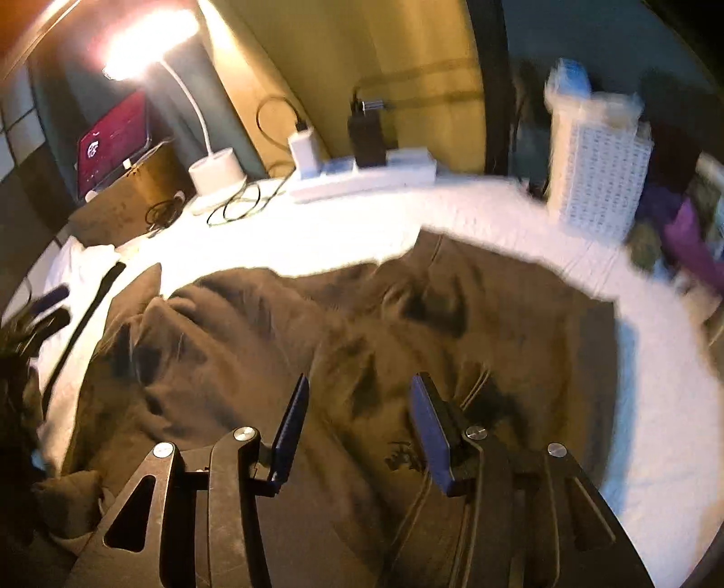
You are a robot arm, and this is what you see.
**Question:** Which has the lower depth value, the spot at pixel (428, 511) or the spot at pixel (200, 109)?
**Answer:** the spot at pixel (428, 511)

**Question:** Depth of the spot at pixel (418, 195) from the viewer (cm)?
**Answer:** 29.8 cm

**Question:** Depth to the spot at pixel (472, 415), please. Give it in cm.
**Answer:** 12.7 cm

